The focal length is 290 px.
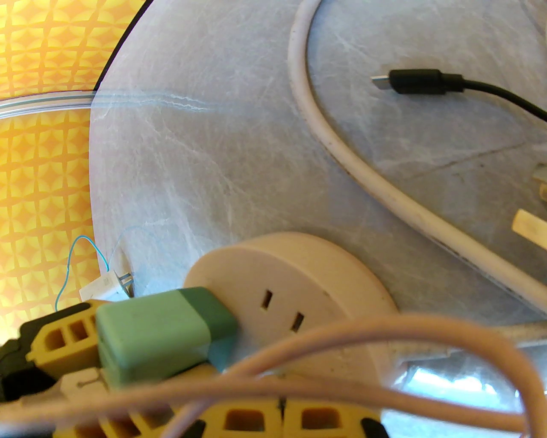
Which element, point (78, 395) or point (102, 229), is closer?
point (78, 395)

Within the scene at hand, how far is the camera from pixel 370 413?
0.203 ft

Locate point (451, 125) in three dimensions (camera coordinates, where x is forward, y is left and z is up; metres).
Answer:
(0.069, -0.053, 0.033)

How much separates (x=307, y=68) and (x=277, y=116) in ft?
0.084

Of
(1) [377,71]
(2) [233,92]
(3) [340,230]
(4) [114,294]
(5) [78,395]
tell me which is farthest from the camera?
(4) [114,294]

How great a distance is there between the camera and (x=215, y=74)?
0.143 m

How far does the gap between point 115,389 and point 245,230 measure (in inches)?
3.79

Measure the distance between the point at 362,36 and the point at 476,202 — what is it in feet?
0.229

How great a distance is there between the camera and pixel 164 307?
0.086m

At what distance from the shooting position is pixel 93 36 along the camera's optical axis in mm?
279

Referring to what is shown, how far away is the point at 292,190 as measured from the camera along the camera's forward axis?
11.7 cm

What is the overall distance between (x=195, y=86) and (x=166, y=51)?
0.075 metres

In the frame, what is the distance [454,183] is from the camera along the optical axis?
72mm

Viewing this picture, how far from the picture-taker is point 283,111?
113 millimetres

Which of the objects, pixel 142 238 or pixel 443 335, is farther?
pixel 142 238

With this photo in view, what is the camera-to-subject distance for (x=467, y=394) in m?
0.073

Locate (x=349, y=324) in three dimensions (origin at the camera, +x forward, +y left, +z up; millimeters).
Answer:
(74, -20, -24)
